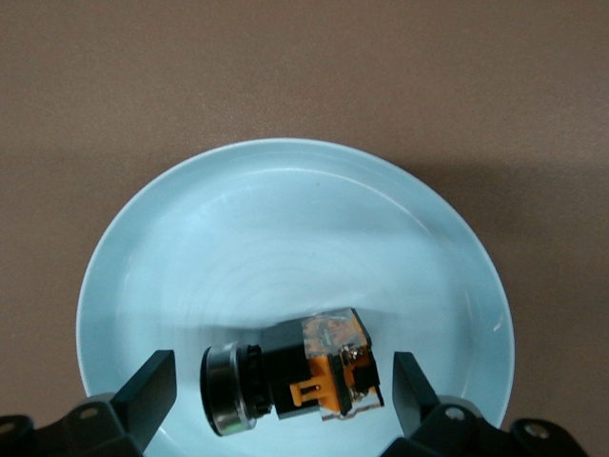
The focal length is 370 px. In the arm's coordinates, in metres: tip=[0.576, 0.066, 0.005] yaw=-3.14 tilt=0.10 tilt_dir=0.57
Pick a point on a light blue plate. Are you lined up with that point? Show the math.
Light blue plate: at (261, 232)
Going straight down, the gripper lands at: (284, 372)
Error right in the picture ≈ -0.009 m
Error up in the picture ≈ 0.063 m
Picture right, in the arm's axes = (cos(yaw), sin(yaw)) = (cos(-3.14), sin(-3.14)) = (-1.000, -0.002)
Picture up, in the arm's axes = (-sin(yaw), cos(yaw)) = (0.002, -1.000)
Move = error right · picture right + error up · picture up = -0.009 · (-1.000, -0.002) + 0.063 · (0.002, -1.000) = (0.009, -0.063) m
Goal = tip + move = (0.576, 0.066) + (0.009, -0.063) = (0.585, 0.003) m
Length of the move = √(0.009² + (-0.063)²) = 0.064 m
Lined up (within 0.02 m)? 0.064 ≥ 0.02, so no
